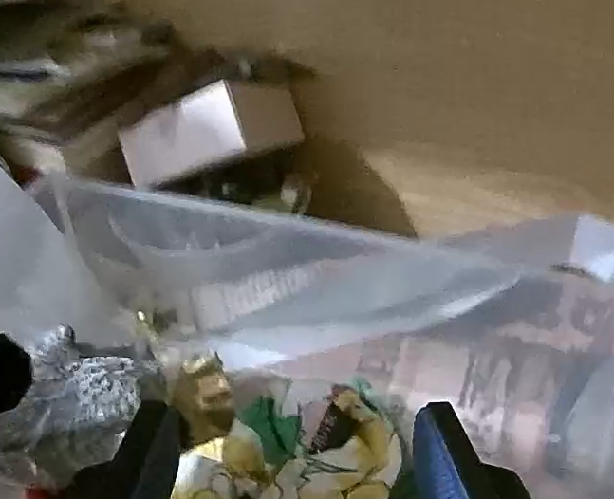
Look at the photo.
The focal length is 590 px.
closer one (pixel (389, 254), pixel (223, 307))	pixel (389, 254)
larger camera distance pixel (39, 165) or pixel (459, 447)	pixel (39, 165)
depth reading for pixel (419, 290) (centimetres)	26
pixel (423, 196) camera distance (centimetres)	33
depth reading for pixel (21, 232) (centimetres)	28
